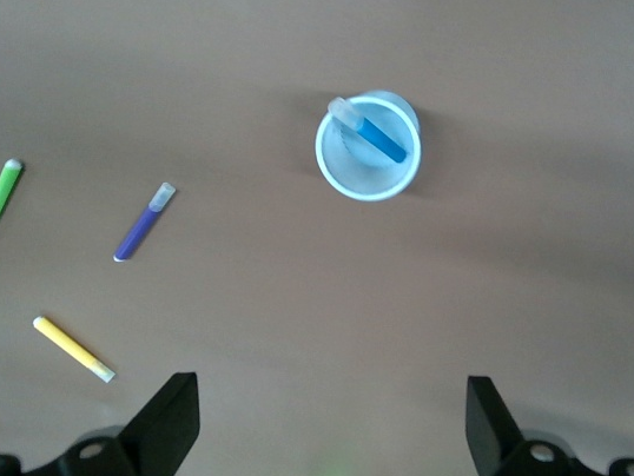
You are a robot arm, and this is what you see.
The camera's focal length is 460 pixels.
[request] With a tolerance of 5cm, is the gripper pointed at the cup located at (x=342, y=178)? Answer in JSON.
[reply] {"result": false}
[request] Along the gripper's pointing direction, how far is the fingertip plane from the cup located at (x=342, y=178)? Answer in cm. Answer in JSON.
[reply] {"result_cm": 26.7}
